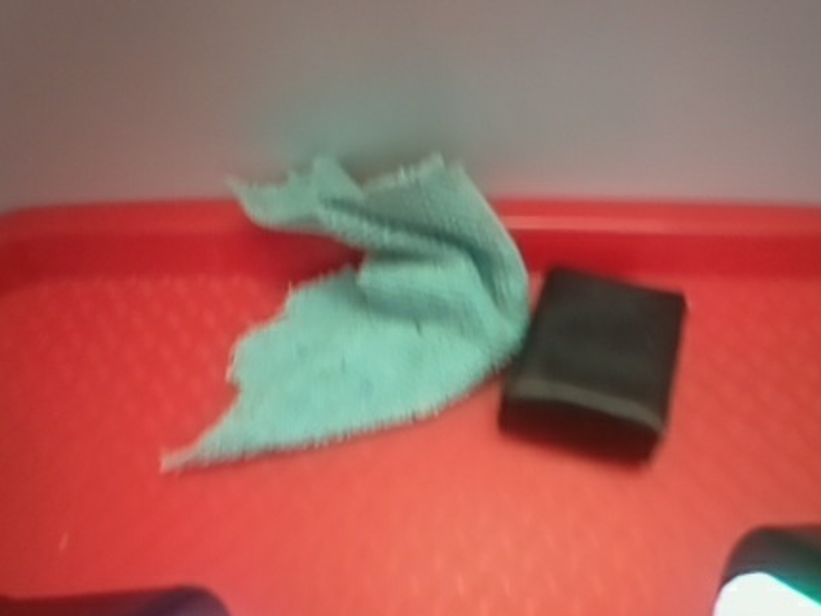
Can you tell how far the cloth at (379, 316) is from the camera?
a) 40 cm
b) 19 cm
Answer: b
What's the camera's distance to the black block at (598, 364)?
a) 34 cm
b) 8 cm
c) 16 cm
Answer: c
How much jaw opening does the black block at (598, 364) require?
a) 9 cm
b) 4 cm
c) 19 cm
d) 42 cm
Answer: b
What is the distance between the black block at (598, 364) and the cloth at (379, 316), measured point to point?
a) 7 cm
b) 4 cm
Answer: a
